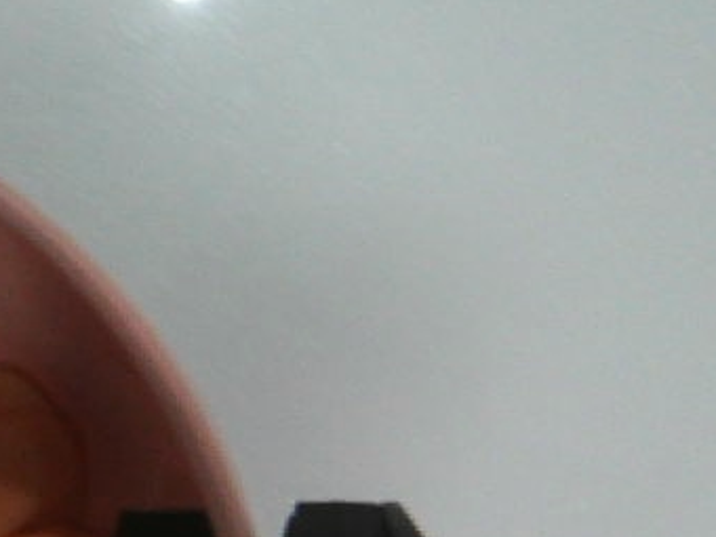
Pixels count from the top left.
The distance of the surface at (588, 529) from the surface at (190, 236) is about 5 in.
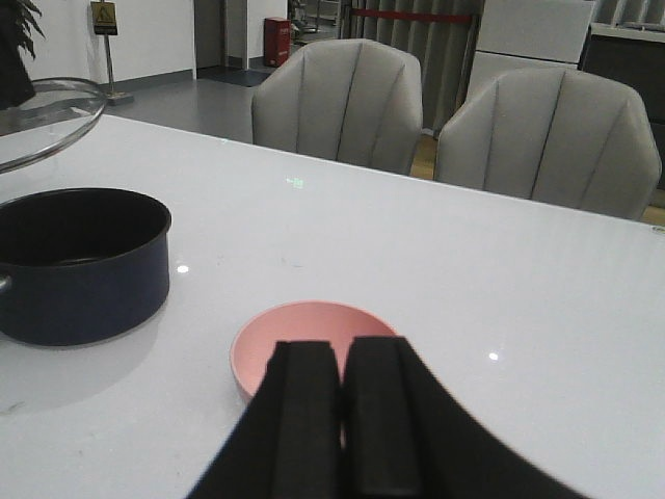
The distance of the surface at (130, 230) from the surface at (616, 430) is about 20 in.
